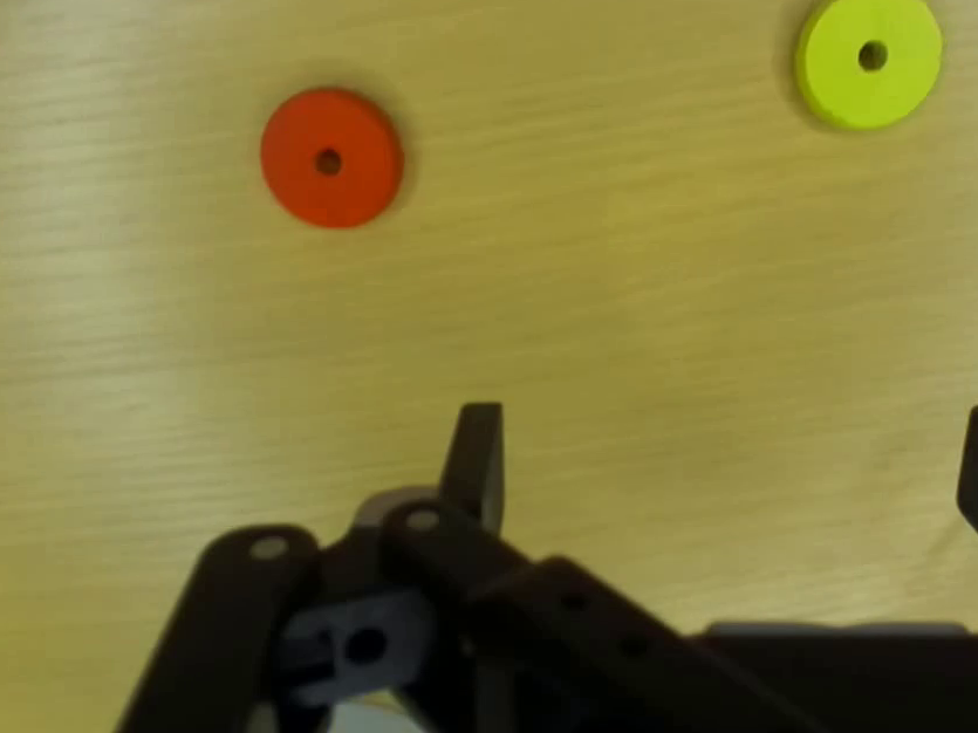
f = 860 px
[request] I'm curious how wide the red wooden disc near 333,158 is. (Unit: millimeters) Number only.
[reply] 38
